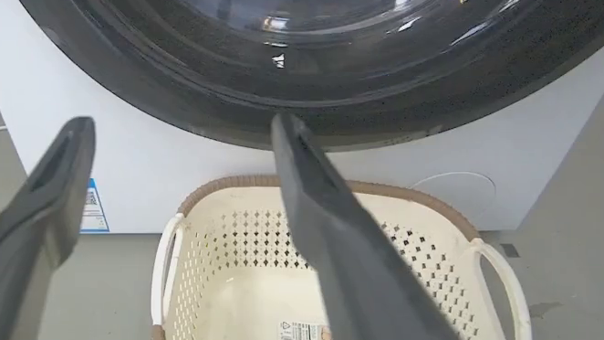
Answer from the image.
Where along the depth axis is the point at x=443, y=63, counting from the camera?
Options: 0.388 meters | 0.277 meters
0.388 meters
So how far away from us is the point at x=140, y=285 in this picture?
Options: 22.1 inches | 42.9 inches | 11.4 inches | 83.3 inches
22.1 inches
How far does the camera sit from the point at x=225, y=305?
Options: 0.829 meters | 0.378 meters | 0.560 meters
0.560 meters
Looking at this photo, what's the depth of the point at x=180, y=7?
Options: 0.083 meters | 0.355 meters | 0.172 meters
0.355 meters
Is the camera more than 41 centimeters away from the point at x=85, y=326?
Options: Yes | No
Yes
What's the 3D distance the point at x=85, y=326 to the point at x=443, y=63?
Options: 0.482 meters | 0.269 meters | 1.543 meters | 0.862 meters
0.482 meters
